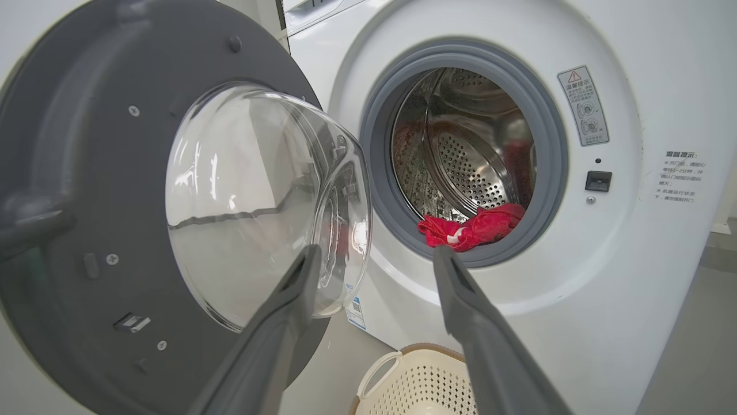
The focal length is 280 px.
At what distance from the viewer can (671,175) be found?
0.806 feet

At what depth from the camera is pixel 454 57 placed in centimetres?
35.2

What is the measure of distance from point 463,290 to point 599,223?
0.336 m

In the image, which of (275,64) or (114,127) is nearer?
(114,127)

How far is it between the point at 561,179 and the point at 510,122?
1.325 ft

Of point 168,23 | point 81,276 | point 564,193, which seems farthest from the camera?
point 564,193

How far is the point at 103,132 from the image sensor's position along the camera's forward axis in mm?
172

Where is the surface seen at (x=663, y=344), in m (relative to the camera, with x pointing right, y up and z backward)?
(0.333, -0.127, -0.299)

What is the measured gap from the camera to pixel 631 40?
229 mm

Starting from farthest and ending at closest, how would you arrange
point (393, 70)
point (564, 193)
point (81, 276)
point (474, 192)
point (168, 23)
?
point (474, 192) > point (393, 70) > point (564, 193) > point (168, 23) > point (81, 276)

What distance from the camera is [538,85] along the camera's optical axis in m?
0.307

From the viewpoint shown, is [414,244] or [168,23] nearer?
[168,23]

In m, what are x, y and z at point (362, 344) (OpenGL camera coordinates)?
(-0.014, -0.306, -0.757)

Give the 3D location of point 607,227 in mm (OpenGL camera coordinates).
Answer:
(271, 4, -312)

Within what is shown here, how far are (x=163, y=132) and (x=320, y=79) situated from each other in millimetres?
365

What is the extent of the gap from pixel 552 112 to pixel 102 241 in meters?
0.416

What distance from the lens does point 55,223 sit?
0.148 metres

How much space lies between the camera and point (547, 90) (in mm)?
305

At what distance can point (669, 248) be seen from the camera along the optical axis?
26.6cm

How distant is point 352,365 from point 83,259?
2.124 ft

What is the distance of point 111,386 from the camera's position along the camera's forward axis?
0.566 feet

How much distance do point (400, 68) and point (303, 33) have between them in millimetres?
208

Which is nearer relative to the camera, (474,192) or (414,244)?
(414,244)
